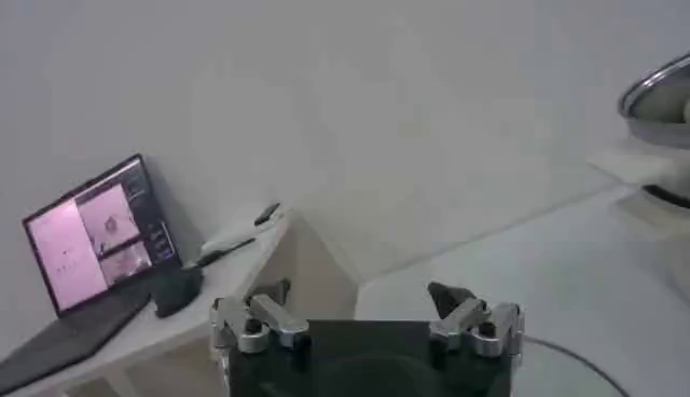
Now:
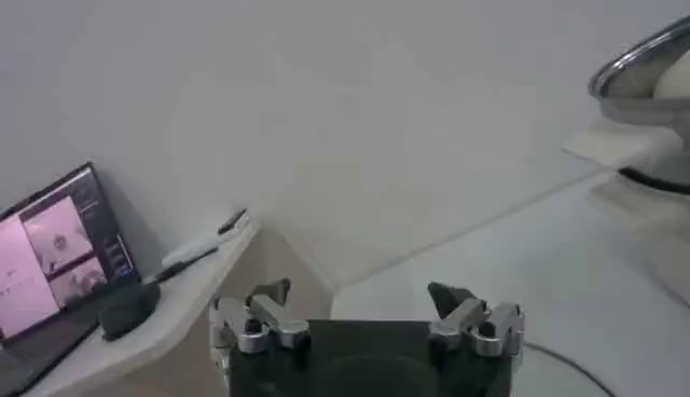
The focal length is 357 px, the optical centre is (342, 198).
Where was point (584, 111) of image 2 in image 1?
[614, 122]
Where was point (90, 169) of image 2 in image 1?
[138, 160]
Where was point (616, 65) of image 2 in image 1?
[646, 83]
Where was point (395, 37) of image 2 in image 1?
[429, 45]
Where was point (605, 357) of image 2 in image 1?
[620, 359]
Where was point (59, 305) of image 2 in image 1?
[108, 284]
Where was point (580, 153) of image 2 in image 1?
[605, 169]
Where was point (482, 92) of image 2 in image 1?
[512, 100]
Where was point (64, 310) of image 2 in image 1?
[112, 288]
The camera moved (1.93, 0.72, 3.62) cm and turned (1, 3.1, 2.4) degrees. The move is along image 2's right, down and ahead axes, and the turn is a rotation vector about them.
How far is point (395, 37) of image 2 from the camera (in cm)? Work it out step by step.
Match in image 1: (429, 45)
Lens distortion: small
With the camera's turn undone = (429, 45) rotated by (-1, -3.1, -2.4) degrees = (402, 51)
Parallax in y = 51 - 37 = 14 px
Pixels from centre = 51 - 198 = -147 px
Depth = (focal length · move down - pixels from centre · move ahead) / parallax = (357 · 0.72 - (-147) · 3.62) / 14 = (257.04 - (-532.14)) / 14 = 789.18 / 14 = 56.4 cm
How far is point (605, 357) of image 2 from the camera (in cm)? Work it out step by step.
Match in image 1: (620, 359)
Lens distortion: small
With the camera's turn undone = (620, 359) rotated by (-1, -3.1, -2.4) degrees = (598, 349)
Parallax in y = 349 - 357 = -8 px, too small to triangulate
Estimated depth ≈ 33.8 cm
